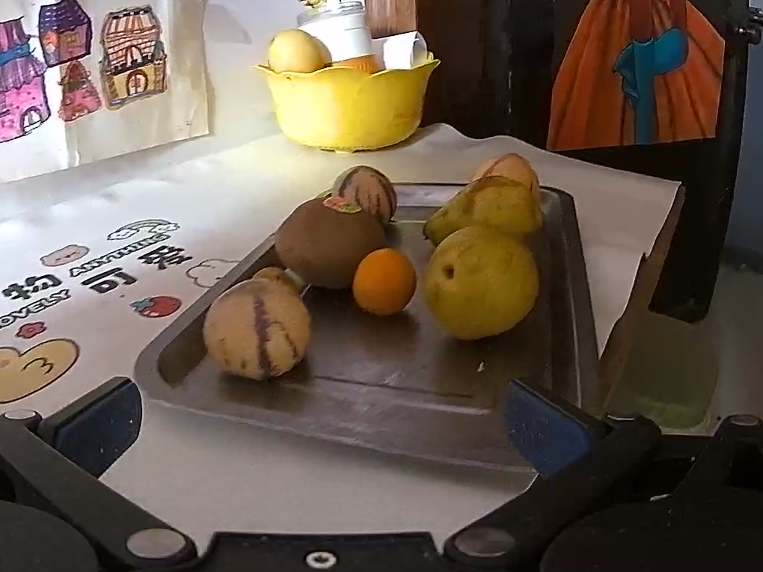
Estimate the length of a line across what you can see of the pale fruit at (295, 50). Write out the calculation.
True size ≈ 6.3 cm
Edge pixels: (268, 50), (329, 52)
Apparent size = sqrt((329 - 268)^2 + (52 - 50)^2) = 61 px
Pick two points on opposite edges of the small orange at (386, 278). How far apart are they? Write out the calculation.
True size ≈ 3.6 cm
Edge pixels: (372, 315), (397, 250)
Apparent size = sqrt((397 - 372)^2 + (315 - 250)^2) = 70 px
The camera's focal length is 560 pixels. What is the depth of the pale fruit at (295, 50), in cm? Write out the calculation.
Depth = focal length * true size / apparent size = 560 * 6.3 / 61 = 57.8 cm
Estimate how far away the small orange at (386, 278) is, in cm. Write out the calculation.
Depth = focal length * true size / apparent size = 560 * 3.6 / 70 = 28.8 cm
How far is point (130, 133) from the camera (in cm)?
54.9
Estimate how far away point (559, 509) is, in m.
0.06
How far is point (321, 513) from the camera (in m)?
0.18
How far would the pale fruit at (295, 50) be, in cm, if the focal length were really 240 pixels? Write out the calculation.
Depth = focal length * true size / apparent size = 240 * 6.3 / 61 = 24.8 cm
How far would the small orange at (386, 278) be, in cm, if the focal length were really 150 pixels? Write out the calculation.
Depth = focal length * true size / apparent size = 150 * 3.6 / 70 = 7.7 cm
